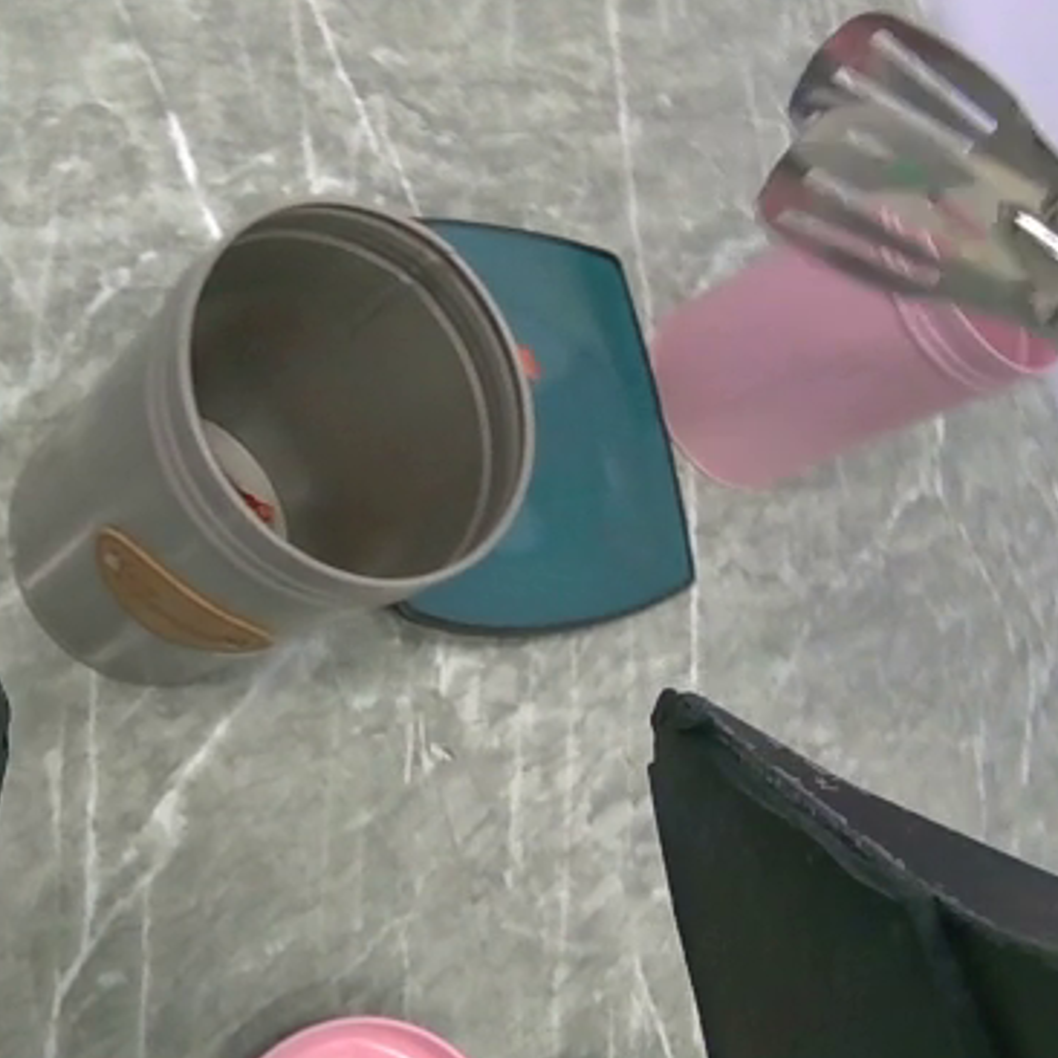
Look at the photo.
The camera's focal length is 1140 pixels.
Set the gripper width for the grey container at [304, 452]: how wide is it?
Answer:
Around 8.9 cm, I'd say.
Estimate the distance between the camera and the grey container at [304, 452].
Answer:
Somewhere near 41.3 cm.
